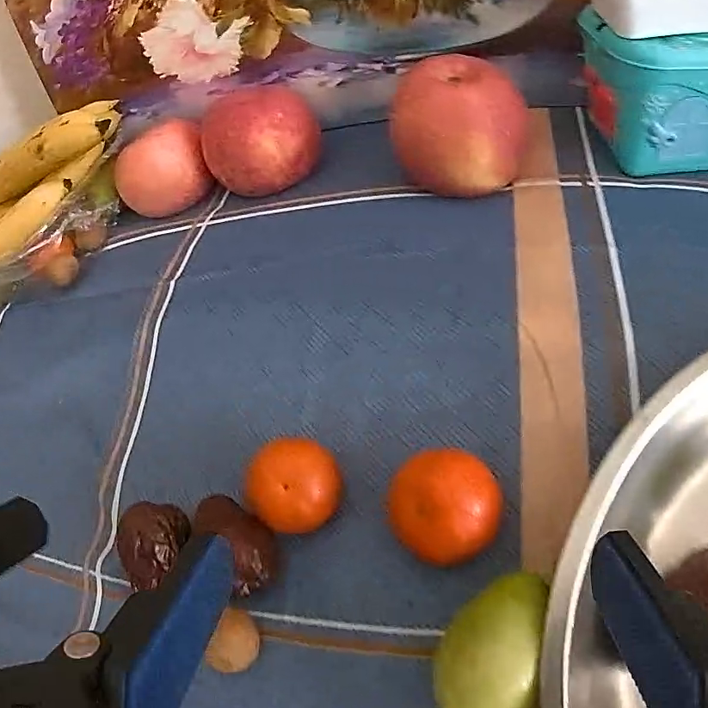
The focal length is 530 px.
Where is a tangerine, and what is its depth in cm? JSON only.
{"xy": [446, 494], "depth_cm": 16.5}
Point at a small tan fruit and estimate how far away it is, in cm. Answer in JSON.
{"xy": [236, 645], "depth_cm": 16.8}
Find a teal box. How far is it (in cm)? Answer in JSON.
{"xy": [661, 97], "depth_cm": 20.6}
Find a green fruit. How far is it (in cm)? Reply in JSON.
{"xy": [489, 649], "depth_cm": 13.8}
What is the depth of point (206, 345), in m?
0.256
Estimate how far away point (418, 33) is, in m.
0.273
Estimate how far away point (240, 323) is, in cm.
25.7
